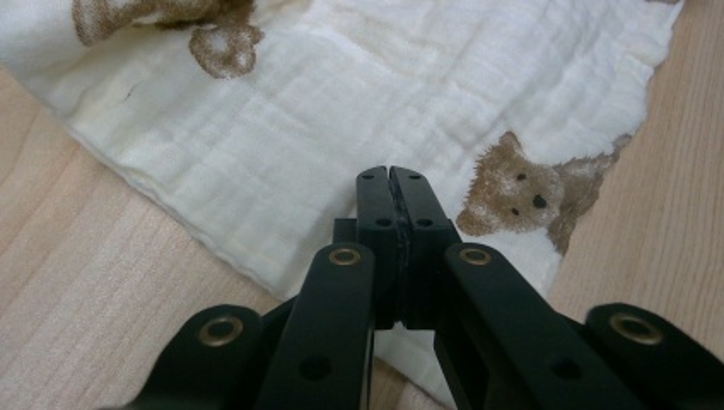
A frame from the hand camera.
### Camera distance of the cloth at pixel (359, 103)?
That's 4.9 inches.

### camera to the printed bear at pixel (531, 192) distance pls
The depth is 4.8 inches.

### From this vantage point, how far off is the spot at pixel (277, 262)?
Roughly 4.1 inches from the viewpoint.

### Please tell me the depth of the spot at pixel (209, 43) as seen from the camera.
About 4.9 inches.

